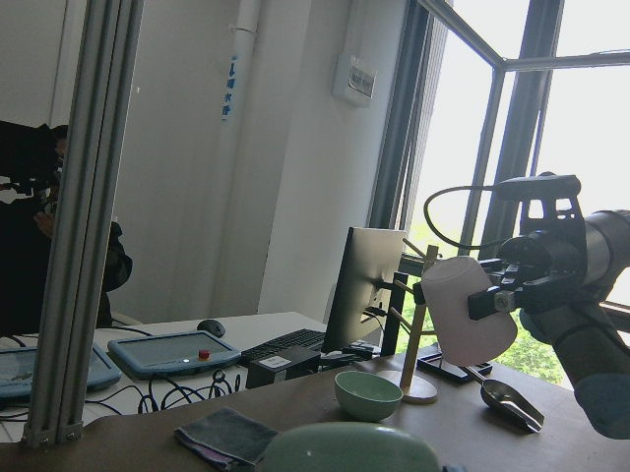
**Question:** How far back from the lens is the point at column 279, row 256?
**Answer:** Close to 2.67 m.

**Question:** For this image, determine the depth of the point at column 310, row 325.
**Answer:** Estimated at 1.81 m.

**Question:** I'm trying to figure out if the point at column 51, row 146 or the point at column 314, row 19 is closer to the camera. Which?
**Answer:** The point at column 51, row 146 is in front.

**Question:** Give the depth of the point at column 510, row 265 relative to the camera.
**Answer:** 0.46 m.

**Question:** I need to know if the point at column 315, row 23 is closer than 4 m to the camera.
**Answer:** Yes.

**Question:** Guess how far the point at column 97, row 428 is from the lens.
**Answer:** Close to 0.67 m.

